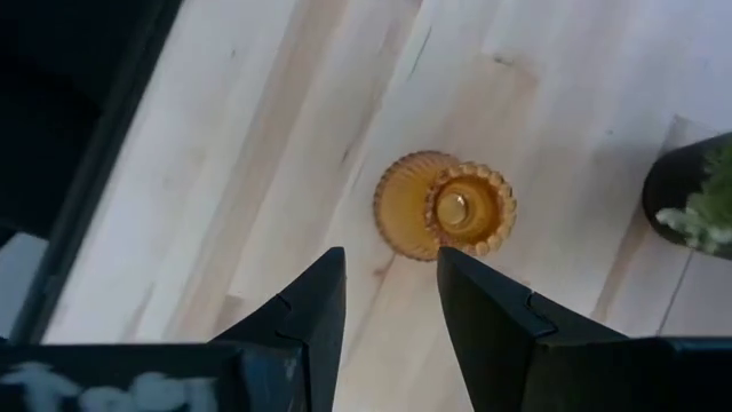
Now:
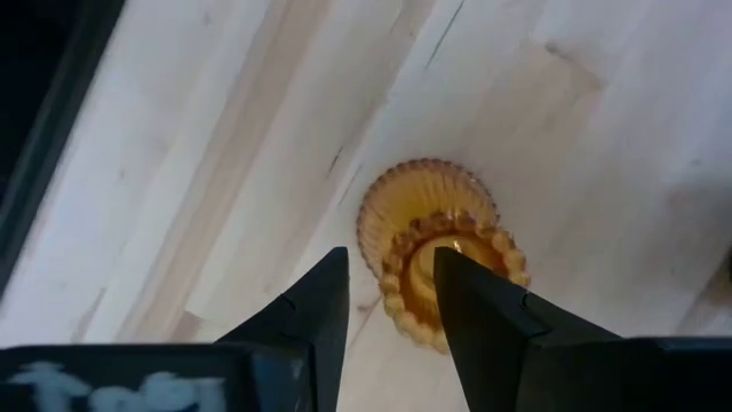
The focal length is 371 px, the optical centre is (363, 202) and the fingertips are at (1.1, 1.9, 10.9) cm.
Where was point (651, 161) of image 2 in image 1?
[578, 133]
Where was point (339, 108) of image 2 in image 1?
[345, 115]
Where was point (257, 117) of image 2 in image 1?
[280, 126]
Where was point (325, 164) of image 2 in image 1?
[337, 159]
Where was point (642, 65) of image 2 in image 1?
[562, 67]
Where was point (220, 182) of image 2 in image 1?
[251, 182]
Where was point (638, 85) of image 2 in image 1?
[562, 81]
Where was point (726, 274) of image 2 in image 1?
[642, 210]
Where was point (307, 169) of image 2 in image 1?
[323, 166]
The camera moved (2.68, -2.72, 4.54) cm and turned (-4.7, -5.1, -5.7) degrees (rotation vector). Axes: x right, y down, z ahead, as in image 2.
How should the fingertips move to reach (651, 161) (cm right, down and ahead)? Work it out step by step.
Same point in image 1: (578, 133)
Lens distortion: small
Corrected for the turn = (578, 133) rotated by (4.7, 5.1, 5.7) degrees = (637, 121)
Parallax in y = 121 − 161 = -40 px
Pixels from centre = 121 − 202 = -81 px
Depth = (focal length × move down − pixels from centre × move ahead) ÷ parallax = (371 × (-2.72) − (-81) × 4.54) ÷ (-40) = (-1009.12 − (-367.74)) ÷ (-40) = -641.38 ÷ (-40) = 16.0 cm
Right of the camera ≈ 12.6 cm
Down from the camera ≈ -1.8 cm
Offset = (right, down, depth) − fingertips = (12.6, -1.8, 16.0) − (1.1, 1.9, 10.9) = (11.5, -3.7, 5.1) cm
Would closing now pinch that exact spot? no
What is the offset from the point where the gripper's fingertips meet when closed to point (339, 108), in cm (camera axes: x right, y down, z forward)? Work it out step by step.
Same point in image 1: (345, 115)
Lens distortion: small
Corrected for the turn = (345, 115) rotated by (4.7, 5.1, 5.7) degrees = (388, 82)
Parallax in x = 388 − 339 = 49 px
Pixels from centre = 388 − 363 = 25 px
Depth = (focal length × move right − pixels from centre × move ahead) ÷ parallax = (371 × 2.68 − 25 × 4.54) ÷ 49 = (994.28 − 113.5) ÷ 49 = 880.78 ÷ 49 = 18.0 cm
Right of the camera = (x − centre x) × depth ÷ focal length = (339 − 363) × 18.0 ÷ 371 = -1.2 cm
Down from the camera = (y − centre y) × depth ÷ focal length = (108 − 202) × 18.0 ÷ 371 = -4.6 cm
Offset = (right, down, depth) − fingertips = (-1.2, -4.6, 18.0) − (1.1, 1.9, 10.9) = (-2.3, -6.5, 7.1) cm
Would closing now pinch that exact spot? no
